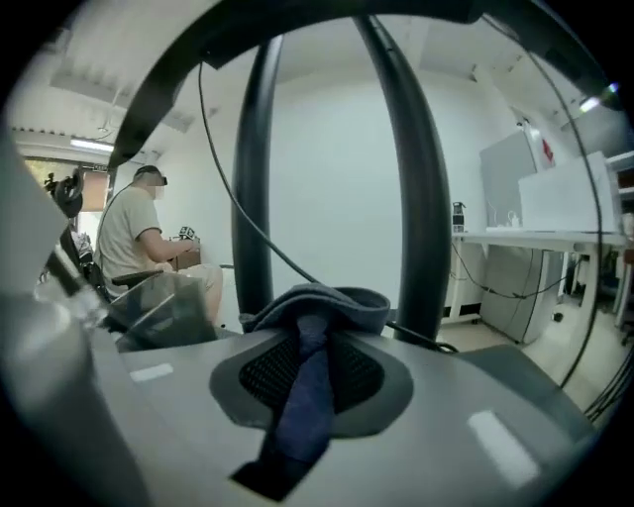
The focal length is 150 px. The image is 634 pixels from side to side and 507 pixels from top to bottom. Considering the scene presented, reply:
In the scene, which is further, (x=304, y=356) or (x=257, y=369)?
(x=304, y=356)

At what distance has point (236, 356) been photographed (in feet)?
0.18

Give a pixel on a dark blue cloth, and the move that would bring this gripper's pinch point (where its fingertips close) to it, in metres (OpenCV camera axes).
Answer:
[307, 386], offset (-0.001, 0.047, -0.018)

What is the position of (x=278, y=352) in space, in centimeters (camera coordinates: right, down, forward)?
(-2.2, 5.7, 7.5)

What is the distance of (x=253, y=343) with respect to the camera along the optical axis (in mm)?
68

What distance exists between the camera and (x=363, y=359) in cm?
6.3

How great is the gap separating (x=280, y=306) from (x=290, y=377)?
54mm

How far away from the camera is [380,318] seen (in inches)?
3.76

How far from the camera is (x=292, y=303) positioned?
95 millimetres

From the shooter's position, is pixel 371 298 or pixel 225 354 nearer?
pixel 225 354

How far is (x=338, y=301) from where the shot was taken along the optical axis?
9.4 centimetres

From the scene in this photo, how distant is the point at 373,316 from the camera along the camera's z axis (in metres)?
0.09

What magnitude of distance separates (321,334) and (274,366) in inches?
1.43

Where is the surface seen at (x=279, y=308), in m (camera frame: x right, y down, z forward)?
(-0.025, 0.038, 0.095)

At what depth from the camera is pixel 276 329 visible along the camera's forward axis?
9.3 centimetres

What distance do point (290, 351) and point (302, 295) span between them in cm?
3.8

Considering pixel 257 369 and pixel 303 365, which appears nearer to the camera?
pixel 257 369
